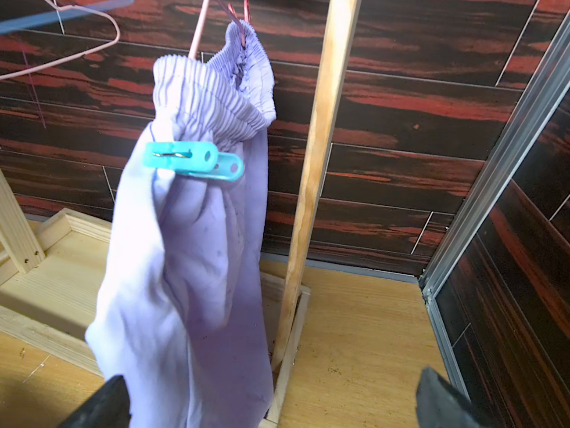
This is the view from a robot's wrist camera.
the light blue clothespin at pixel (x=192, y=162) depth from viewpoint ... 149 millimetres
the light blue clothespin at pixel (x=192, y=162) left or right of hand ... left
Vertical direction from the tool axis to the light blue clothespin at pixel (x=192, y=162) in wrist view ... up
